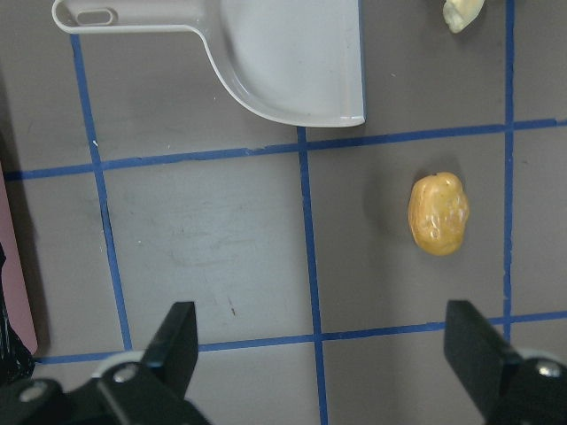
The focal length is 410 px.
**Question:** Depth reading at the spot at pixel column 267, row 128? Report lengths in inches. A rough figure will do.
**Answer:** Approx. 19 in.

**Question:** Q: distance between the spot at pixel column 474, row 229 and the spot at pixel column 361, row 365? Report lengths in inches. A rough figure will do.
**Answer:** Approx. 9 in.

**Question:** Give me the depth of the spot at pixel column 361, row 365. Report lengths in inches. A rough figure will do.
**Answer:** Approx. 21 in.

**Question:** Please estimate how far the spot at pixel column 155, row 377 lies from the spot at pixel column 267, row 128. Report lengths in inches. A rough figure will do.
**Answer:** Approx. 16 in.

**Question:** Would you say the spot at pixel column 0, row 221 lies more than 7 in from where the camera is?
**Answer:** Yes.

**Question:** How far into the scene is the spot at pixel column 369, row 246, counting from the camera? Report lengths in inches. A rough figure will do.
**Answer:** Approx. 20 in.

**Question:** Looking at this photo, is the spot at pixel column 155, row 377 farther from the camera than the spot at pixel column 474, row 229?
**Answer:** No.

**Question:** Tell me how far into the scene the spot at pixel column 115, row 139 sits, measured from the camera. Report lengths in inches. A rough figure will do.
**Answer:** Approx. 19 in.

